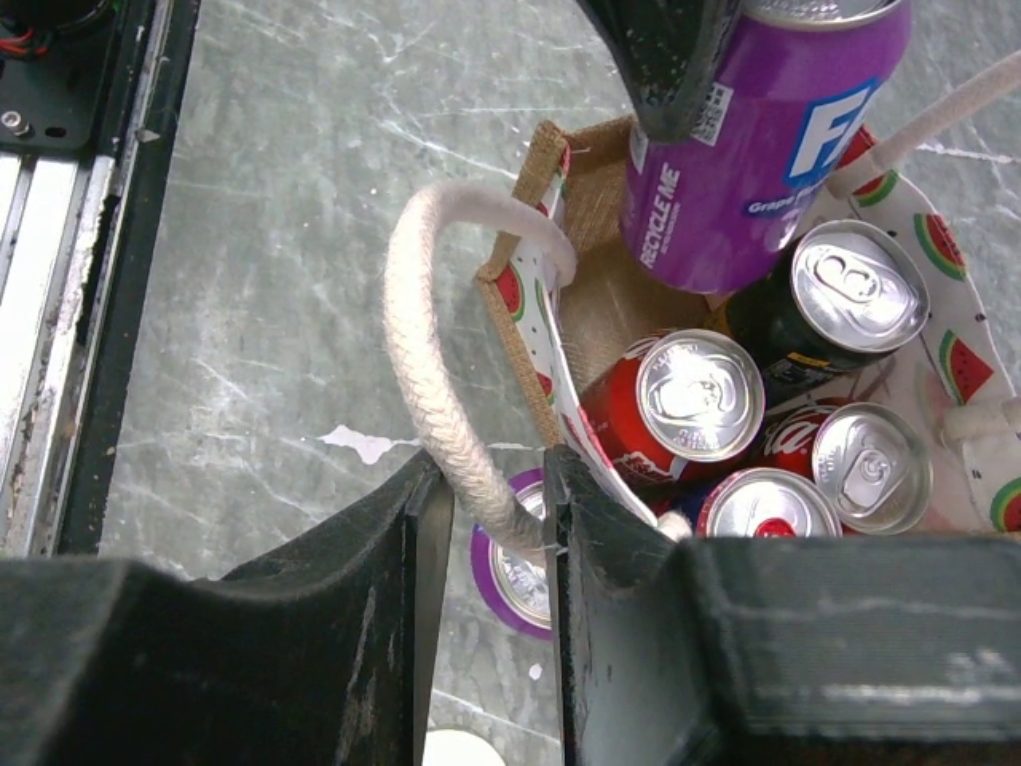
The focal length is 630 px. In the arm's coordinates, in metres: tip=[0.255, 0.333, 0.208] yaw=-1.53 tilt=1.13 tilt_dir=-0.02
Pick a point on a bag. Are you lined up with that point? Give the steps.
Bag: pixel (476, 466)
Spot straight below the gripper: (468, 498)
Offset right in the image ≈ -0.009 m
Offset up in the image ≈ -0.007 m (measured in the arm's xy plane; from this camera angle, the point appears above the landing spot)
Image right, in the arm's axes = (cos(yaw), sin(yaw)) = (cos(-1.53), sin(-1.53)) = (0.041, -0.999)
Image up, in the arm's axes = (-sin(yaw), cos(yaw)) = (0.999, 0.041)
Move = offset right × image right + offset up × image up = -0.009 × (0.041, -0.999) + (-0.007) × (0.999, 0.041) = (-0.007, 0.009) m
New position = tip + move = (0.255, 0.333) + (-0.007, 0.009) = (0.248, 0.342) m
Length of the move = √((-0.007)² + 0.009²) = 0.011 m
Lined up (within 0.02 m)? 0.011 < 0.02, so yes
